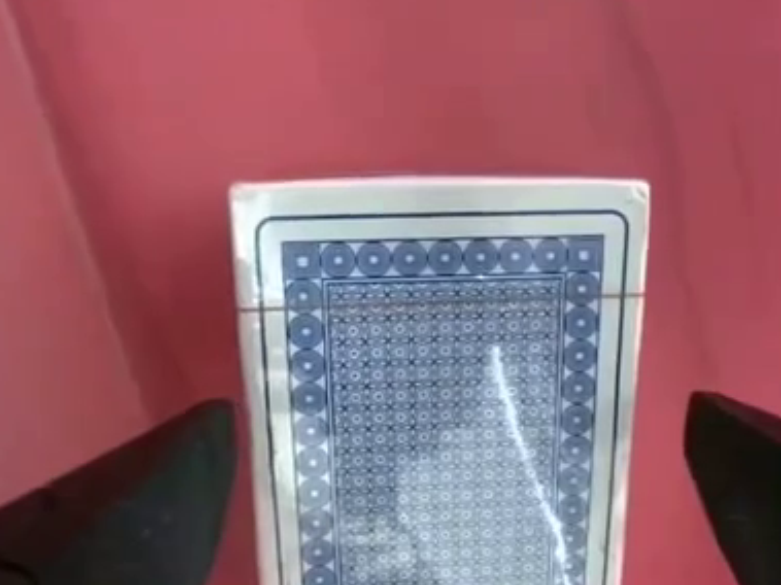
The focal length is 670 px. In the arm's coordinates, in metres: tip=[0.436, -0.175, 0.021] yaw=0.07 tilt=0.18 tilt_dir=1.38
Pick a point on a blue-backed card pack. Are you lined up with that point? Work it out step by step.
Blue-backed card pack: pixel (437, 425)
Spot straight below the gripper: (476, 427)
Offset right in the image ≈ -0.007 m
Offset up in the image ≈ 0.000 m
Image right, in the arm's axes = (cos(yaw), sin(yaw)) = (cos(0.07), sin(0.07)) = (0.998, 0.070)
Image up, in the arm's axes = (-sin(yaw), cos(yaw)) = (-0.070, 0.998)
Move = offset right × image right + offset up × image up = -0.007 × (0.998, 0.070) + 0.000 × (-0.070, 0.998) = (-0.007, 0.000) m
Goal = tip + move = (0.436, -0.175) + (-0.007, 0.000) = (0.429, -0.175) m
Length of the move = √((-0.007)² + 0.000²) = 0.007 m
Lined up (within 0.02 m)? 0.007 < 0.02, so yes
